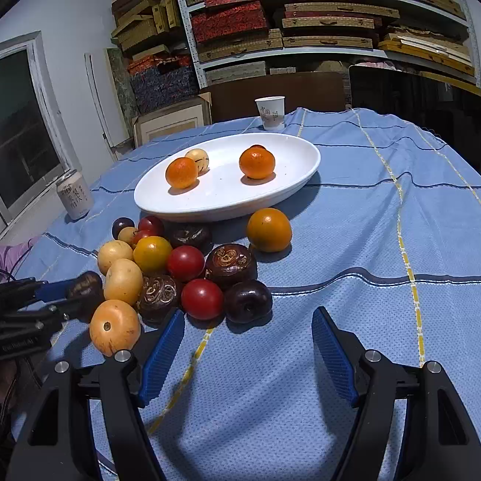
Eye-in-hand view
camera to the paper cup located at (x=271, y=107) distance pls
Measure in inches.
18.1 inches.
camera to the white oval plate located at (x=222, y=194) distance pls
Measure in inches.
11.0 inches.
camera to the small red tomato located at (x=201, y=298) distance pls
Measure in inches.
5.9 inches.
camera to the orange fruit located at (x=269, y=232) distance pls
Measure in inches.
7.2 inches.
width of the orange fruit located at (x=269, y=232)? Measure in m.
0.038 meters.
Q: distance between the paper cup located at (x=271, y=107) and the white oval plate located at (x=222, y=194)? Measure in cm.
33.6 centimeters.
